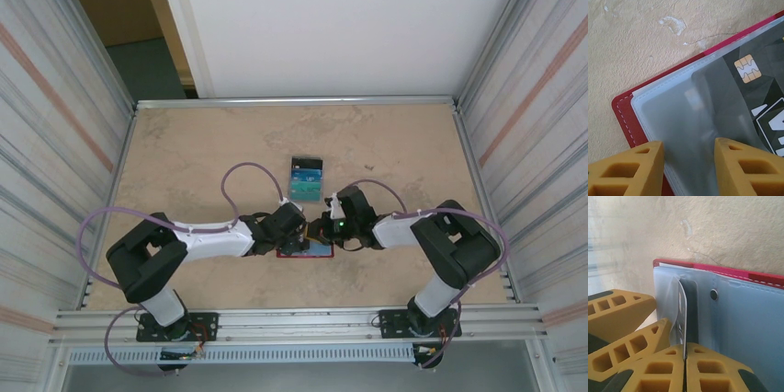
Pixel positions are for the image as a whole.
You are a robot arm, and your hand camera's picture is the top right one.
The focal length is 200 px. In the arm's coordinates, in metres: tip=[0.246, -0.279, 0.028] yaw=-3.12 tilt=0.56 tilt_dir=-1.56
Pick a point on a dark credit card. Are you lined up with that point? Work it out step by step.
Dark credit card: pixel (778, 67)
Spot straight below the gripper: (687, 147)
Error right in the image ≈ 0.039 m
Error up in the image ≈ 0.036 m
Image right, in the arm's axes = (cos(yaw), sin(yaw)) = (cos(-3.12), sin(-3.12)) = (-1.000, -0.022)
Image up, in the arm's axes = (-sin(yaw), cos(yaw)) = (0.022, -1.000)
Move = error right · image right + error up · image up = 0.039 · (-1.000, -0.022) + 0.036 · (0.022, -1.000) = (-0.038, -0.037) m
Goal = tip + move = (0.246, -0.279) + (-0.038, -0.037) = (0.208, -0.316) m
Distance to move = √((-0.038)² + (-0.037)²) = 0.053 m
Lined up (within 0.02 m)? 0.053 ≥ 0.02, so no
